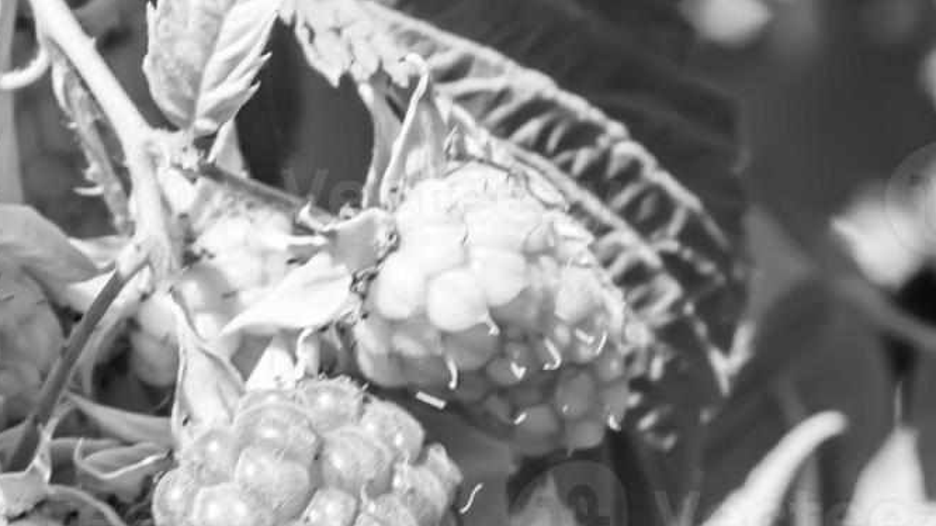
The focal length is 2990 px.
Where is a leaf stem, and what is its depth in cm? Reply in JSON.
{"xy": [75, 353], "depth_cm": 14.5}
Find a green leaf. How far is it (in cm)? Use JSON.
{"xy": [558, 111], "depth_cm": 16.5}
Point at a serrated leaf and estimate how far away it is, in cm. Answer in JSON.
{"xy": [575, 165], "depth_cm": 16.5}
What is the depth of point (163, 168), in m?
0.144
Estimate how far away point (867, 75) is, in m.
0.256
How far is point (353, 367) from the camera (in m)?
0.147
